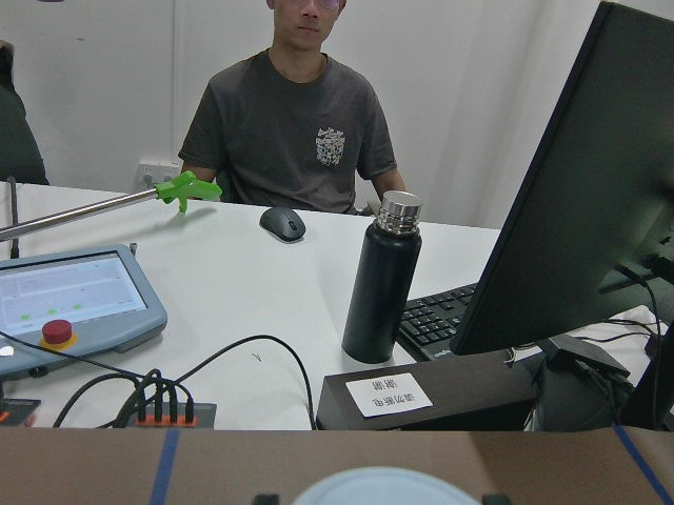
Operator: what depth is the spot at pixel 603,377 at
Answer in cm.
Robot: 64.1
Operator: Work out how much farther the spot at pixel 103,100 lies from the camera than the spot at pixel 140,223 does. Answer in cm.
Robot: 112.8
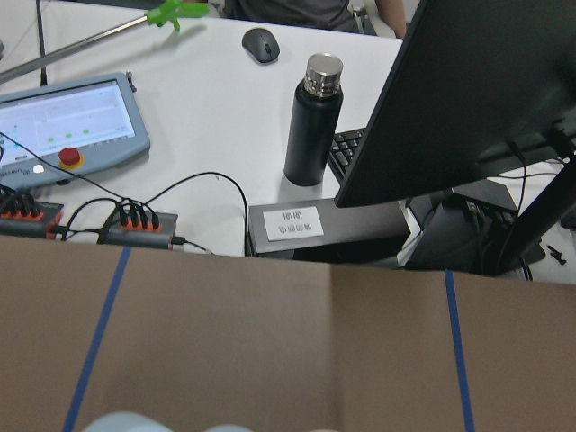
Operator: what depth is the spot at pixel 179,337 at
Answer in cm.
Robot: 45.1
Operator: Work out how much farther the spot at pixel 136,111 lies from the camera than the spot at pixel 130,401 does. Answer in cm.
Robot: 32.3
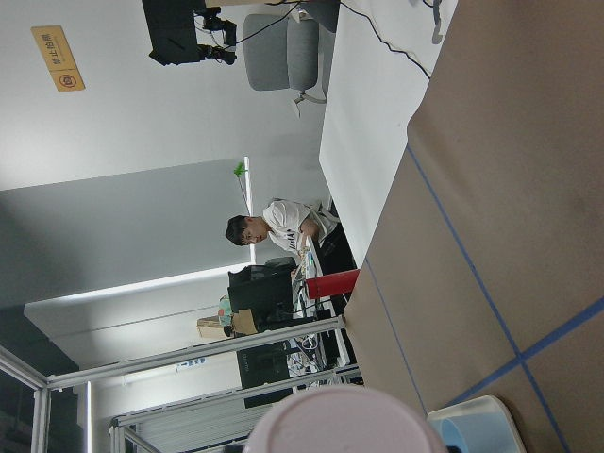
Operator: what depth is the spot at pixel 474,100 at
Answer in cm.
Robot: 57.8
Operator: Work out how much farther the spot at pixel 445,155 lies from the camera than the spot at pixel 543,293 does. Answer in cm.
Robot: 15.4
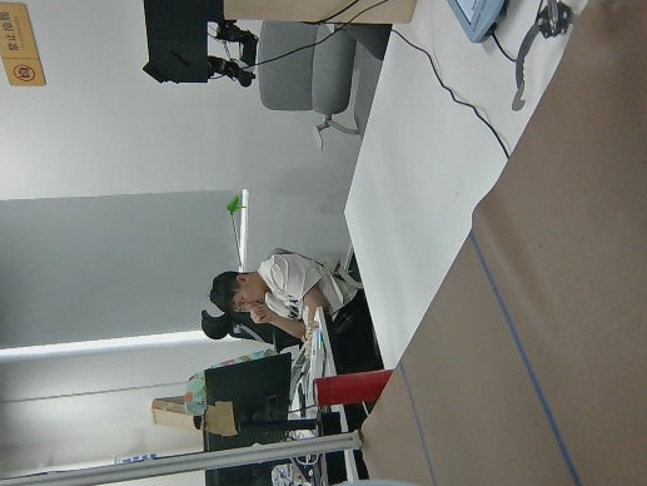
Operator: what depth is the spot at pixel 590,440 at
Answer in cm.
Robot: 59.1
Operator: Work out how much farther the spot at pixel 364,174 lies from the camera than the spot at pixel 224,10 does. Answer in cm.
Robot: 48.3
